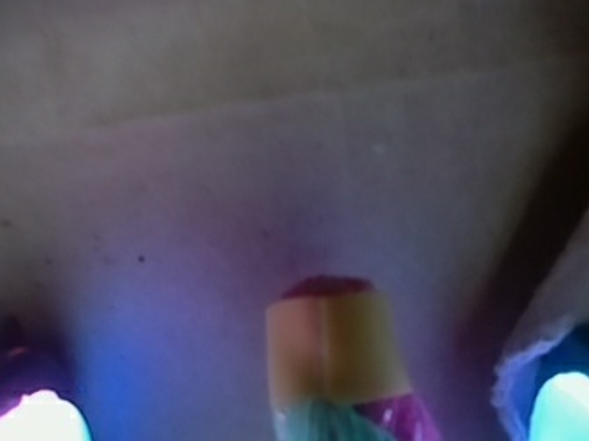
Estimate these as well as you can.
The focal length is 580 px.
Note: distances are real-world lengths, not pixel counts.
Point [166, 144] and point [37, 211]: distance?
1.5 cm.

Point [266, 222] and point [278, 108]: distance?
1.2 cm.

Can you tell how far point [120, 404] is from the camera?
6.3 cm.

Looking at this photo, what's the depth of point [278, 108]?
6.2 cm.

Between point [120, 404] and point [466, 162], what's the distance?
4.7 cm.

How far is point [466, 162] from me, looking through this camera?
6.5 cm.

